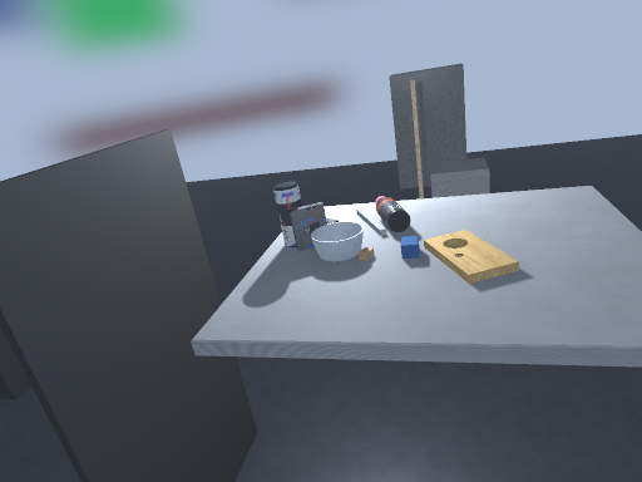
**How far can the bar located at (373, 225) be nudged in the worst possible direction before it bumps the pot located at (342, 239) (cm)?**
5.5

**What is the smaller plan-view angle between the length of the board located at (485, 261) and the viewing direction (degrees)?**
9

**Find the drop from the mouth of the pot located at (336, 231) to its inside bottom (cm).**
4.2

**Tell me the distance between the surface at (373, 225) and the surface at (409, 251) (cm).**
17.7

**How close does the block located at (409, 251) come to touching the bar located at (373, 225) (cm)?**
8.9

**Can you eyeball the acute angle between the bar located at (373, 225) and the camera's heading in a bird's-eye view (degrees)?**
9

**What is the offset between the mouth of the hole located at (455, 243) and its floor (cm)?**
1.4

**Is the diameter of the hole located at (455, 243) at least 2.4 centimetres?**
Yes

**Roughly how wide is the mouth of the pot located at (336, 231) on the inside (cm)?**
10.0

